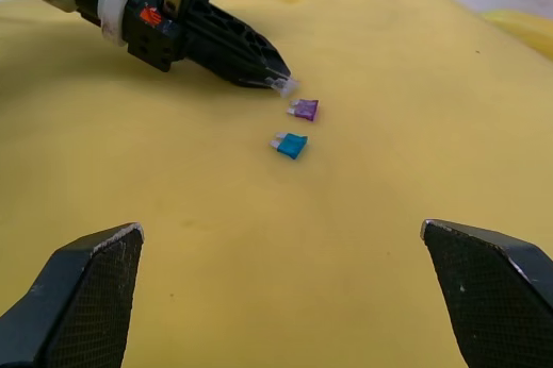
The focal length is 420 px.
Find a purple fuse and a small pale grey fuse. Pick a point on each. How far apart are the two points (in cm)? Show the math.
Purple fuse: at (305, 109), depth ≈ 26.5 cm
Small pale grey fuse: at (286, 84), depth ≈ 27.6 cm
Difference in the image plane ≈ 2.2 cm
Depth difference = 27.6 − 26.5 = 1.1 cm
Distance = √(difference in the image plane² + depth difference²) = √(2.2² + 1.1²) = 2.5 cm
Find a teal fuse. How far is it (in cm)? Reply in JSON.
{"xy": [289, 143], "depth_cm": 24.1}
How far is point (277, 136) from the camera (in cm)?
25.0
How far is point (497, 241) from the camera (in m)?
0.077
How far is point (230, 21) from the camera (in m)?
0.264
